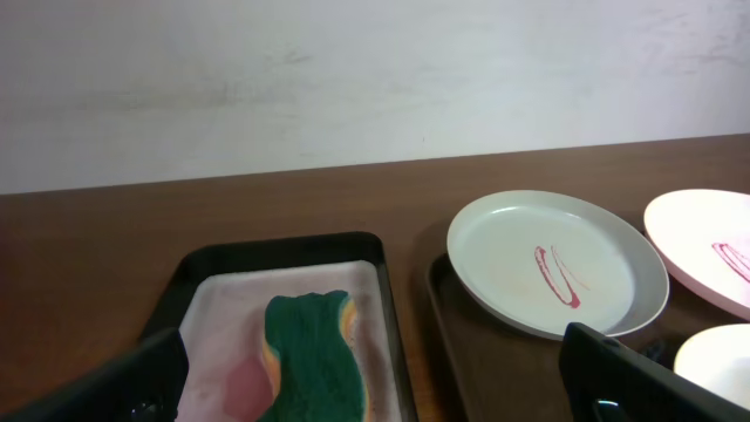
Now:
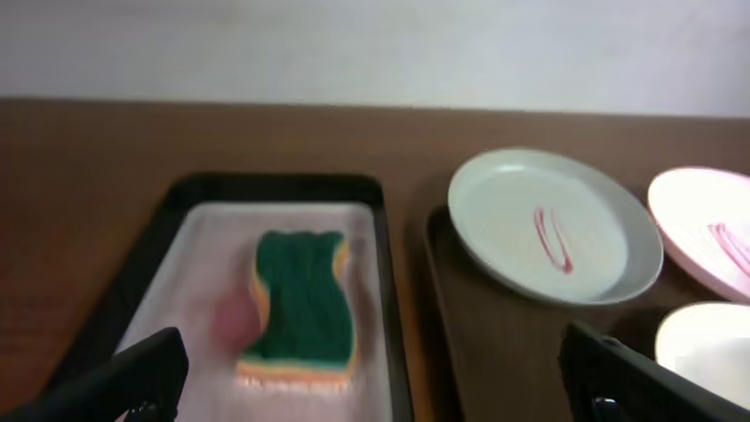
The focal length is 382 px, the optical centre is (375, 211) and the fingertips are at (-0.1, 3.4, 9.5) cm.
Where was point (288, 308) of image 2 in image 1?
[298, 374]
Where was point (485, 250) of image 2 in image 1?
[489, 294]
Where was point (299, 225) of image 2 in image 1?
[305, 288]
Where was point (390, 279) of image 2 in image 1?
[397, 333]
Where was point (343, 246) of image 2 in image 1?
[349, 305]
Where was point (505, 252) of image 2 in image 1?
[510, 294]
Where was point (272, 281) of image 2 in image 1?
[281, 348]
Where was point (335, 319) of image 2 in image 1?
[345, 380]
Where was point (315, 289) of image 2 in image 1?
[324, 351]
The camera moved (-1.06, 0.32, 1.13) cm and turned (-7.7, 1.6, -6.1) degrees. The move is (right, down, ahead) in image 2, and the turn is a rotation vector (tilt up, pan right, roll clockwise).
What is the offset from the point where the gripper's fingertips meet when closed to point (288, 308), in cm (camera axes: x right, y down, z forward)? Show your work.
Match in image 1: (298, 374)
Lens distortion: small, but the point shifts too little to triangulate reliably
Depth by eye ≈ 24.5 cm
Right of the camera = (x - centre x) * depth / focal length = (288 - 375) * 24.5 / 382 = -5.6 cm
Down from the camera = (y - centre y) * depth / focal length = (308 - 211) * 24.5 / 382 = 6.2 cm
Offset = (right, down, depth) - fingertips = (-5.6, 6.2, 24.5) - (-0.1, 3.4, 9.5) = (-5.5, 2.8, 15.0) cm
Between the fingers? no
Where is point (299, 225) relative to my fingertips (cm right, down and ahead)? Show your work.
Match in image 1: (305, 288)
Lens distortion: small
Corrected for the turn = (305, 288) rotated by (7.7, -1.6, 6.1) degrees = (290, 228)
Disparity in x = 290 - 299 = -9 px, too small to triangulate
Depth by eye ≈ 34.7 cm
Right of the camera = (x - centre x) * depth / focal length = (299 - 375) * 34.7 / 382 = -6.9 cm
Down from the camera = (y - centre y) * depth / focal length = (225 - 211) * 34.7 / 382 = 1.3 cm
Offset = (right, down, depth) - fingertips = (-6.9, 1.3, 34.7) - (-0.1, 3.4, 9.5) = (-6.8, -2.1, 25.2) cm
Between the fingers? no
